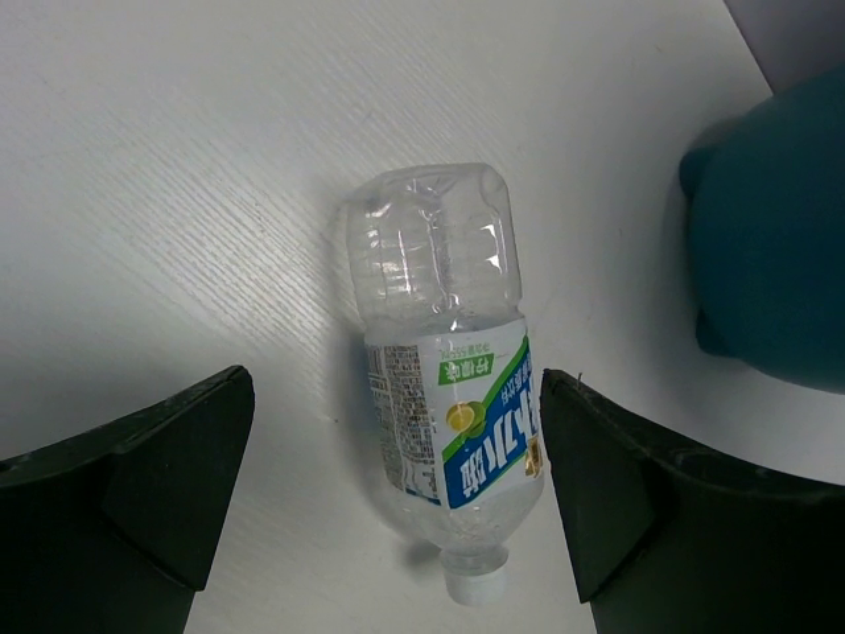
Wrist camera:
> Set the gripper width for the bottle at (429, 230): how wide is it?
Around 7.0 cm.
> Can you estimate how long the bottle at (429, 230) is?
Around 19.5 cm.
